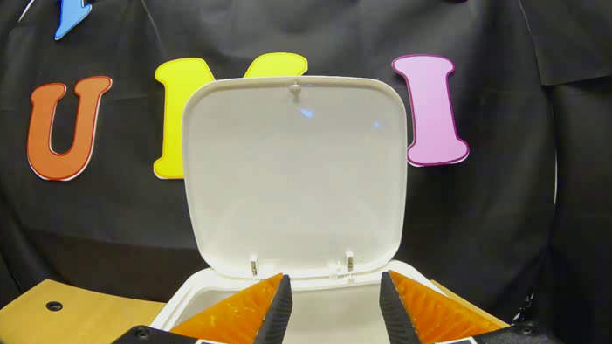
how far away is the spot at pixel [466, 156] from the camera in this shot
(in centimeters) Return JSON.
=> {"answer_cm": 57.7}
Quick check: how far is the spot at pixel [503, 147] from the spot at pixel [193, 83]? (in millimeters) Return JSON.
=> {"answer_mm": 788}
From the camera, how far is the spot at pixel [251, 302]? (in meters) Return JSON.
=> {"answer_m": 0.117}
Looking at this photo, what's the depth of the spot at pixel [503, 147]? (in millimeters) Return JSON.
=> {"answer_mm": 607}
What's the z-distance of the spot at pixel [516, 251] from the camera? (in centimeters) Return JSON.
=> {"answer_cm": 59.9}
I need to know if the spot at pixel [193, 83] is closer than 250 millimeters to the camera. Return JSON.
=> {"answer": false}
